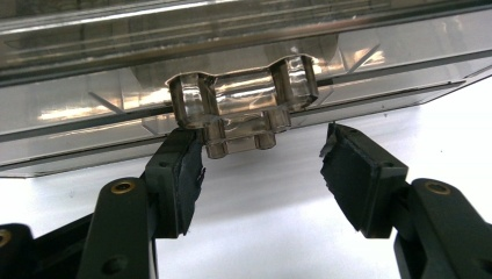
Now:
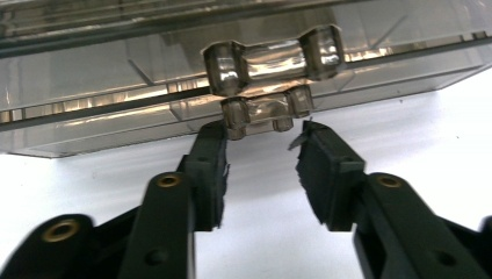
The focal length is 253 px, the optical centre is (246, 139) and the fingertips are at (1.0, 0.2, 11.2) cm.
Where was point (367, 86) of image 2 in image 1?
[348, 100]
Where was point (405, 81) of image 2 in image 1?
[387, 97]
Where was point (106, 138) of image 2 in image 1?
[81, 157]
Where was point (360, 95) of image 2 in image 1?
[342, 111]
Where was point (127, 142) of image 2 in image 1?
[105, 160]
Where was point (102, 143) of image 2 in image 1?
[79, 162]
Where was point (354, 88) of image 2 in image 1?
[335, 103]
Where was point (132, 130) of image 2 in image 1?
[108, 147]
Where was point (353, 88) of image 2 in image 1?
[334, 103]
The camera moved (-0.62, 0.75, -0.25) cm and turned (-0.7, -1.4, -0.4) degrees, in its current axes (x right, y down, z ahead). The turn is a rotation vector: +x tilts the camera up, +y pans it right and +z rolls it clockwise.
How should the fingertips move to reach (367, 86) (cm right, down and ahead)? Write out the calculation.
In image 1: (348, 100)
Lens distortion: small
With the camera's turn undone = (348, 100) rotated by (0.7, 1.4, 0.4) degrees = (356, 97)
Disparity in x = 356 - 367 = -11 px
Pixels from centre = 356 - 246 = 110 px
Depth = (focal length * move right - pixels from centre * move ahead) / disparity = (253 * (-0.62) - 110 * (-0.25)) / (-11) = (-156.86 - (-27.5)) / (-11) = -129.36 / (-11) = 11.8 cm
Right of the camera = (x - centre x) * depth / focal length = (367 - 246) * 11.8 / 253 = 5.6 cm
Down from the camera = (y - centre y) * depth / focal length = (86 - 139) * 11.8 / 253 = -2.5 cm
From the fingertips = (right, down, depth) - fingertips = (5.6, -2.5, 11.8) - (1.0, 0.2, 11.2) = (4.6, -2.7, 0.6) cm
Is that point where the fingertips would close? no
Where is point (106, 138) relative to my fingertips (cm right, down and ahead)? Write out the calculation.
In image 1: (81, 157)
Lens distortion: small
With the camera's turn undone = (81, 157) rotated by (0.7, 1.4, 0.4) degrees = (90, 153)
Disparity in x = 90 - 106 = -16 px
Pixels from centre = 90 - 246 = -156 px
Depth = (focal length * move right - pixels from centre * move ahead) / disparity = (253 * (-0.62) - (-156) * (-0.25)) / (-16) = (-156.86 - 39) / (-16) = -195.86 / (-16) = 12.2 cm
Right of the camera = (x - centre x) * depth / focal length = (106 - 246) * 12.2 / 253 = -6.8 cm
Down from the camera = (y - centre y) * depth / focal length = (138 - 139) * 12.2 / 253 = 0.0 cm
From the fingertips = (right, down, depth) - fingertips = (-6.8, 0.0, 12.2) - (1.0, 0.2, 11.2) = (-7.8, -0.2, 1.0) cm
Is that point where the fingertips would close? no
